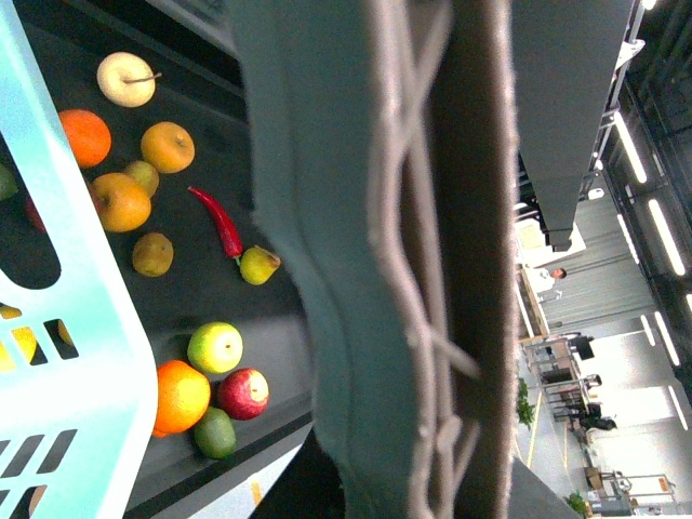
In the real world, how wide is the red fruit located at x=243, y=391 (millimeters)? Just about 77 millimeters.
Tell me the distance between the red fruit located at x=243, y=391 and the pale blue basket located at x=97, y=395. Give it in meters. About 0.443 meters, straight-line.
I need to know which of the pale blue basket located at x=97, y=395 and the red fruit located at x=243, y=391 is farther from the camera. the red fruit
